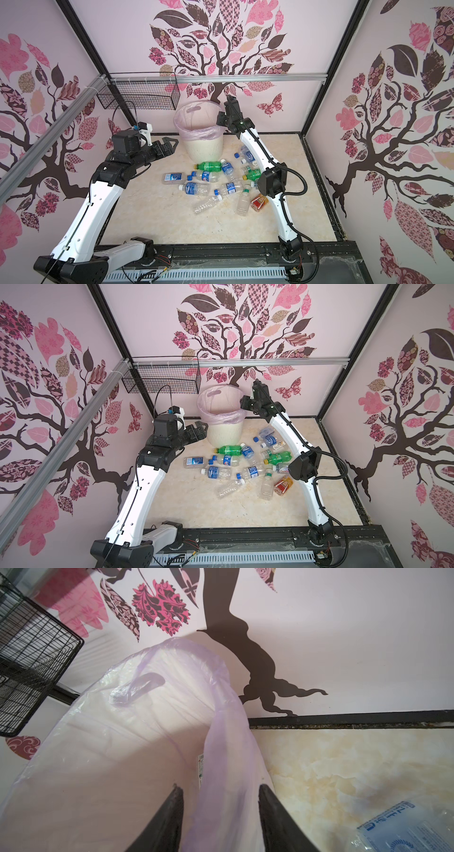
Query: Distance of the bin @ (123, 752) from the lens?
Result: Somewhere near 25.1 centimetres.
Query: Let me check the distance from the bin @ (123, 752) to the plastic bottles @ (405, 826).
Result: It comes to 39.5 centimetres.
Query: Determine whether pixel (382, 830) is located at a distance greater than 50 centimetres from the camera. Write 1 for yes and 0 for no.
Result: 0
